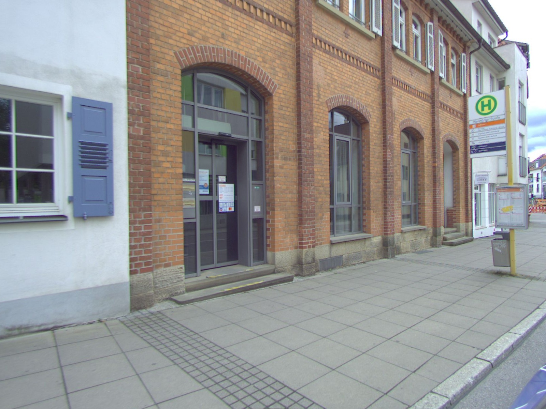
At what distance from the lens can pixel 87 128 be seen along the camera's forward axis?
398 centimetres

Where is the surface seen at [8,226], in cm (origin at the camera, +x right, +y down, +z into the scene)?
(-274, 22, 356)

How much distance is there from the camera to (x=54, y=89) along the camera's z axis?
3.84 metres

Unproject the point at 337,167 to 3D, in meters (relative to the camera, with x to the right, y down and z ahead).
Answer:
(1.68, -0.92, 8.77)

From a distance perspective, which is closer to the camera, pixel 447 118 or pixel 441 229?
pixel 441 229

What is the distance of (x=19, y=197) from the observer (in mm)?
3813

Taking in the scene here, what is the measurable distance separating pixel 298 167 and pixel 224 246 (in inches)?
113

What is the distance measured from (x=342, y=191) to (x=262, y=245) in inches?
128

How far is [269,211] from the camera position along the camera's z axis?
6578 mm

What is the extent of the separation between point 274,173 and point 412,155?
6.44 m

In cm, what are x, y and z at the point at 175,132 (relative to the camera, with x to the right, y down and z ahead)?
(-143, -103, 503)

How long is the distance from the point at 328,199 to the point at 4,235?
569 centimetres

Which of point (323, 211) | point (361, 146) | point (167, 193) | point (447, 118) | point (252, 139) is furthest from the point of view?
point (447, 118)

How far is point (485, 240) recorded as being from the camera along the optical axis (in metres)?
13.0

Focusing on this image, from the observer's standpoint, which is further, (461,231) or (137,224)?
(461,231)

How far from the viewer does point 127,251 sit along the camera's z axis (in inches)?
171

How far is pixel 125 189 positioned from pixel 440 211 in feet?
34.7

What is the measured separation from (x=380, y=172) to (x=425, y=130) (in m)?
3.36

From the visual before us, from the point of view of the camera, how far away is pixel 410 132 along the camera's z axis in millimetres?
11144

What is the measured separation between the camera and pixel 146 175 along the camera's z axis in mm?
4594

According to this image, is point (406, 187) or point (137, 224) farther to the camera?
point (406, 187)

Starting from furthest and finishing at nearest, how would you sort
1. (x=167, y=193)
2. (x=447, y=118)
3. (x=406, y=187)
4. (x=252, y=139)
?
(x=447, y=118)
(x=406, y=187)
(x=252, y=139)
(x=167, y=193)

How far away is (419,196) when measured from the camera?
11.3 metres
